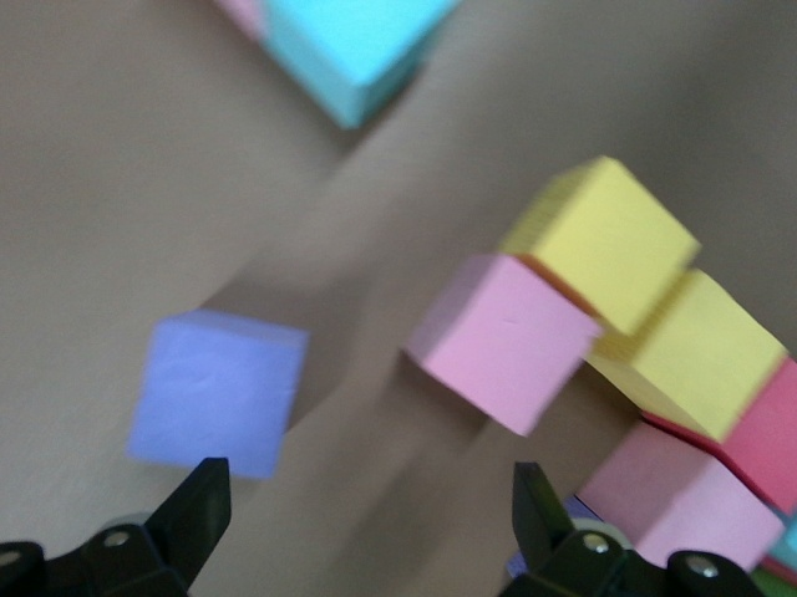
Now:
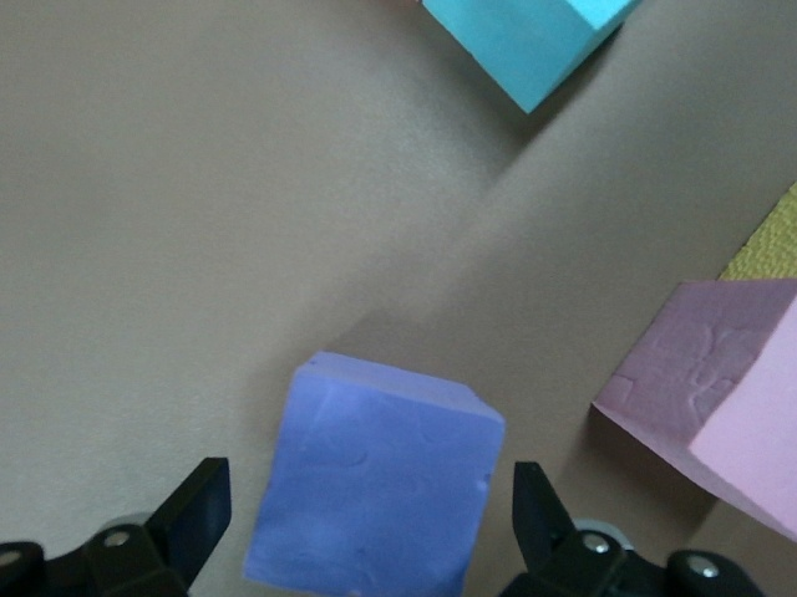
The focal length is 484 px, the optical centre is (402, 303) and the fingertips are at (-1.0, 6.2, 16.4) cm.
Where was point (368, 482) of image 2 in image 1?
[210, 391]
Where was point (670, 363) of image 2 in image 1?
[443, 313]
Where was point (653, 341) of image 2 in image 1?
[441, 299]
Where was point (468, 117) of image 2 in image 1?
[302, 132]
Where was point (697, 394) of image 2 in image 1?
[443, 333]
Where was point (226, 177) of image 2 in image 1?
[117, 175]
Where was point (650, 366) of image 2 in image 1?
[435, 316]
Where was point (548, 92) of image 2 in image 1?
[359, 116]
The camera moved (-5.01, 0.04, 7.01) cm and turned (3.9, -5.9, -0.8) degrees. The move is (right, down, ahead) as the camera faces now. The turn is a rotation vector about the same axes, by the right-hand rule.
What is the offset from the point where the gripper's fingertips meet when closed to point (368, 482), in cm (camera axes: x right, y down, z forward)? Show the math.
Match in image 1: (210, 391)
Lens distortion: small
Without the rotation = (210, 391) rotated by (-3.9, 5.9, 0.8) degrees = (262, 420)
Shift in x = 262 - 368 = -106 px
Pixels from centre = 262 - 402 = -140 px
Depth = (focal length · move right - pixels from centre · move ahead) / shift = (484 · (-5.01) - (-140) · 7.01) / (-106) = (-2424.84 - (-981.4)) / (-106) = -1443.44 / (-106) = 13.6 cm
Right of the camera = (x - centre x) · depth / focal length = (368 - 402) · 13.6 / 484 = -1.0 cm
Down from the camera = (y - centre y) · depth / focal length = (482 - 303) · 13.6 / 484 = 5.0 cm
Offset = (right, down, depth) - fingertips = (-1.0, 5.0, 13.6) - (-1.0, 6.2, 16.4) = (0.0, -1.2, -2.8) cm
Is that point where the fingertips would close? maybe
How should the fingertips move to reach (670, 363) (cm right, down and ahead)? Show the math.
Match in image 1: (443, 313)
Lens distortion: small
Without the rotation = (443, 313) rotated by (-3.9, 5.9, 0.8) degrees = (494, 347)
Shift in x = 494 - 670 = -176 px
Pixels from centre = 494 - 402 = 92 px
Depth = (focal length · move right - pixels from centre · move ahead) / shift = (484 · (-5.01) - 92 · 7.01) / (-176) = (-2424.84 - 644.92) / (-176) = -3069.76 / (-176) = 17.4 cm
Right of the camera = (x - centre x) · depth / focal length = (670 - 402) · 17.4 / 484 = 9.6 cm
Down from the camera = (y - centre y) · depth / focal length = (363 - 303) · 17.4 / 484 = 2.2 cm
Offset = (right, down, depth) - fingertips = (9.6, 2.2, 17.4) - (-1.0, 6.2, 16.4) = (10.6, -4.0, 1.0) cm
Is that point where the fingertips would close? no
